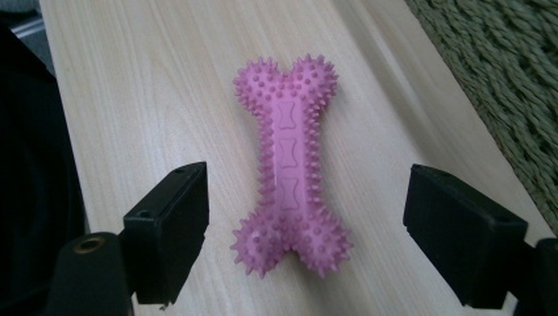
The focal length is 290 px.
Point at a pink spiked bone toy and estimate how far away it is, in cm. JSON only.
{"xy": [291, 223], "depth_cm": 13.6}
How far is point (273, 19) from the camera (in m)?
0.199
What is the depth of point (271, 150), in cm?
14.6
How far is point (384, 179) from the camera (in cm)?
16.5
